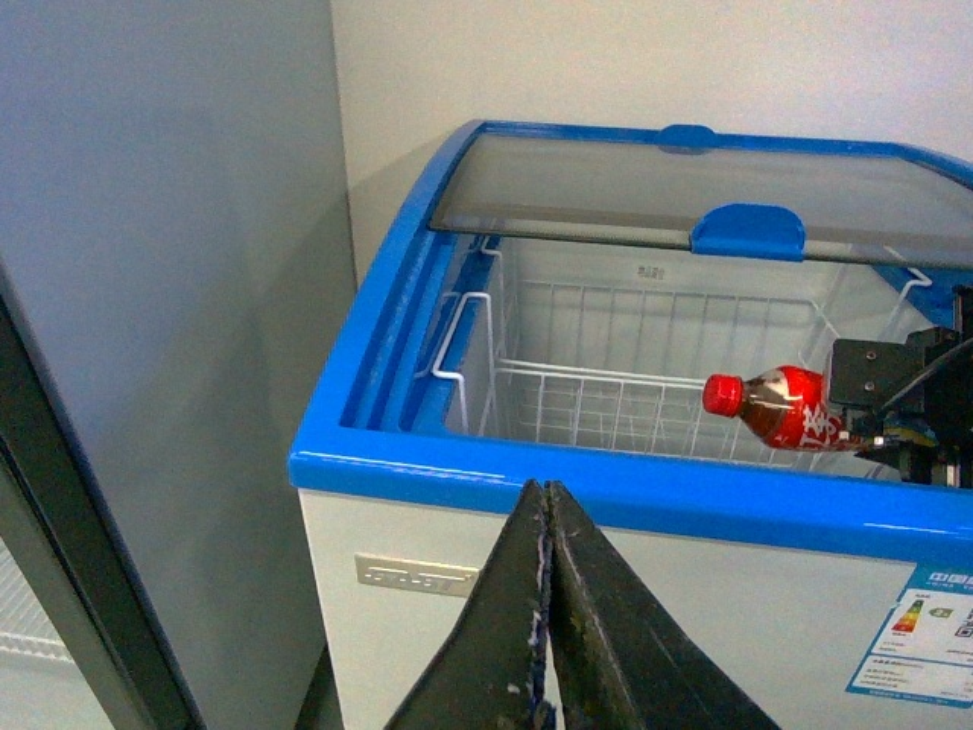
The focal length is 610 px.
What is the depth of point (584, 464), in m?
0.30
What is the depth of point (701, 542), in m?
0.29
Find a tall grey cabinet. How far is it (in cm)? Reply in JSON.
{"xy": [154, 304], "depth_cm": 45.4}
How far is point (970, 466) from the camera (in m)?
0.31
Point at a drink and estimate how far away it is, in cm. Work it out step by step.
Location: (779, 408)
Endpoints: (704, 408), (826, 408)
Size in the image = 826 − 704 = 122 px
True size ≈ 7.7 cm
Distance from the camera = focal length × true size ÷ size in the image = 610 × 7.7 ÷ 122 = 38.5 cm
